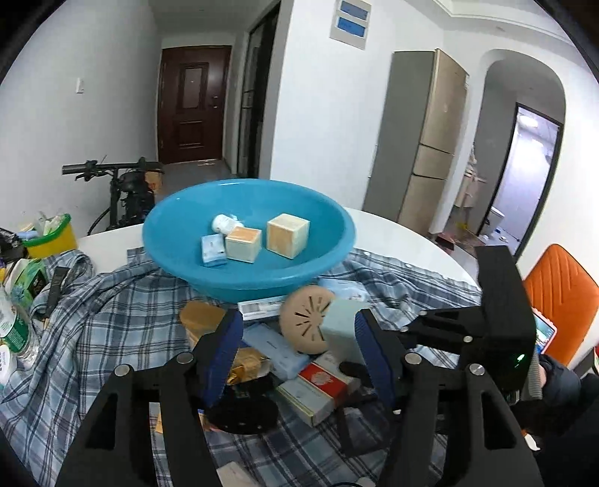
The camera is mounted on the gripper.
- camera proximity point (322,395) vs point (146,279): point (322,395)
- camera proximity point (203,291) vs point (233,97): point (203,291)
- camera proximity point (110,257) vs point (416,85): point (110,257)
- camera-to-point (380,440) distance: 6.9in
